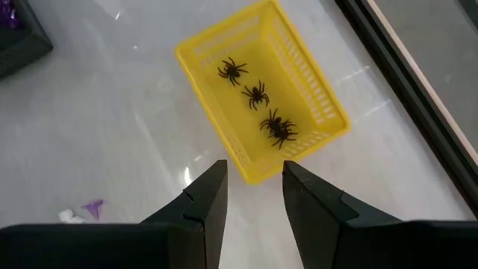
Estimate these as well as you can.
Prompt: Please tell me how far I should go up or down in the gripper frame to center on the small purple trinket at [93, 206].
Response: down 12.0 cm

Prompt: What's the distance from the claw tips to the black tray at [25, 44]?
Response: about 30.1 cm

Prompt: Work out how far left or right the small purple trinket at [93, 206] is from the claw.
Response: left 17.7 cm

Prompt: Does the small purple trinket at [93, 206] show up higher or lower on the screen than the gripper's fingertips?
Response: lower

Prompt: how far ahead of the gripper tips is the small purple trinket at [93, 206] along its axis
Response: about 13.3 cm

